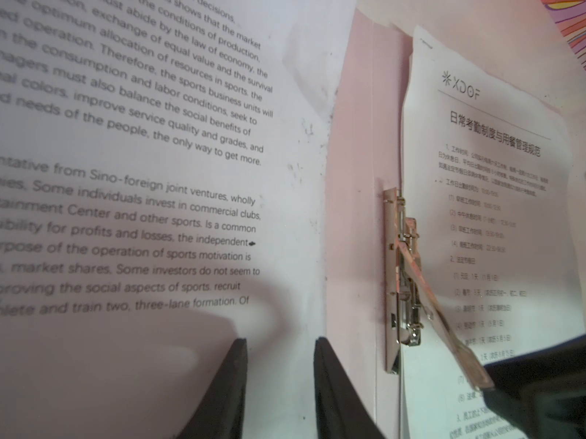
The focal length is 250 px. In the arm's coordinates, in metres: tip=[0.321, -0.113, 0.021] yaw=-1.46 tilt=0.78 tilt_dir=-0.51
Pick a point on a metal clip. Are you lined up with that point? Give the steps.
Metal clip: at (410, 295)
Where the gripper would land if it went straight down: (261, 348)
Gap right in the picture ≈ 0.092 m
Gap up in the picture ≈ 0.014 m
Picture right, in the arm's axes = (cos(yaw), sin(yaw)) = (cos(-1.46), sin(-1.46)) = (0.111, -0.994)
Picture up, in the arm's axes = (-sin(yaw), cos(yaw)) = (0.994, 0.111)
Move = gap right × picture right + gap up × picture up = 0.092 × (0.111, -0.994) + 0.014 × (0.994, 0.111) = (0.024, -0.090) m
Goal = tip + move = (0.321, -0.113) + (0.024, -0.090) = (0.345, -0.203) m
Distance to move = √(0.024² + (-0.090)²) = 0.093 m
Lined up (within 0.02 m)? 0.093 ≥ 0.02, so no
